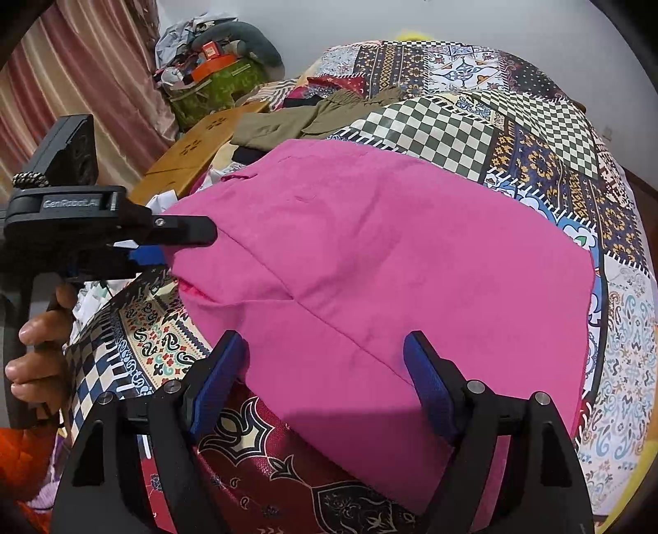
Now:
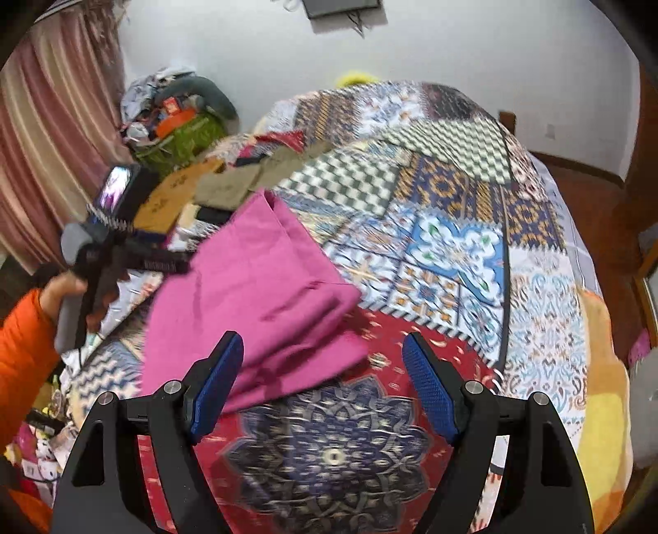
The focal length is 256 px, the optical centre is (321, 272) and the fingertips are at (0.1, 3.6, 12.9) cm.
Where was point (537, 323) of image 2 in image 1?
[624, 353]
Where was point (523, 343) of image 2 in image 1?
[611, 373]
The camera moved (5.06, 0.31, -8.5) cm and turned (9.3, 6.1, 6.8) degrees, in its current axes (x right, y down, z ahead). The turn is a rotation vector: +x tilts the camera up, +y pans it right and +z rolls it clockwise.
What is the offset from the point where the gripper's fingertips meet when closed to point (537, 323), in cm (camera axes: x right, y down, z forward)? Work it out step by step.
In image 1: (624, 353)
Lens distortion: too large to triangulate
Depth: about 19.0 cm
Right of the camera: about 22.5 cm
Down from the camera: about 5.4 cm
From the fingertips = (right, down, depth) - fingertips = (22.5, 5.4, 19.0) - (0.1, 3.6, 12.9) = (22.4, 1.8, 6.1) cm
Between the fingers? no
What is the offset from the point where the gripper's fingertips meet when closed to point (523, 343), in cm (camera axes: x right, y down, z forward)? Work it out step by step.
In image 1: (611, 373)
Lens distortion: too large to triangulate
Depth: about 18.7 cm
Right of the camera: about 20.2 cm
Down from the camera: about 7.1 cm
From the fingertips = (right, down, depth) - fingertips = (20.2, 7.1, 18.7) - (0.1, 3.6, 12.9) = (20.1, 3.5, 5.8) cm
Between the fingers? no
